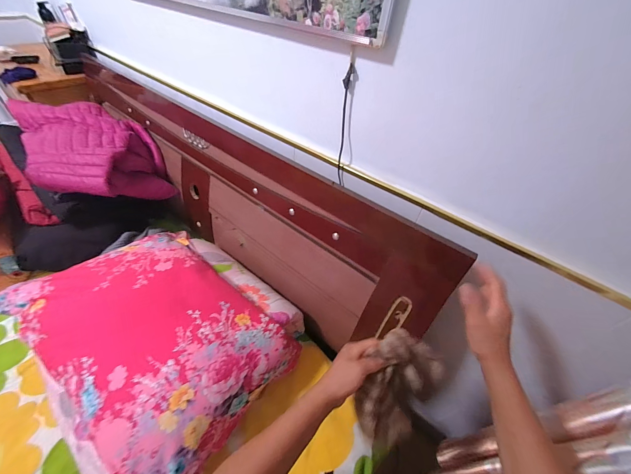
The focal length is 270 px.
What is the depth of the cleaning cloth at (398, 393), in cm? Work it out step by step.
Edge pixels: (424, 343), (366, 437)
Actual span: about 18.0 cm
Span in pixels = sqrt((424 - 366)^2 + (437 - 343)^2) = 110 px
Distance from the camera = focal length * actual span / span in pixels = 270 * 18.0 / 110 = 44.2 cm
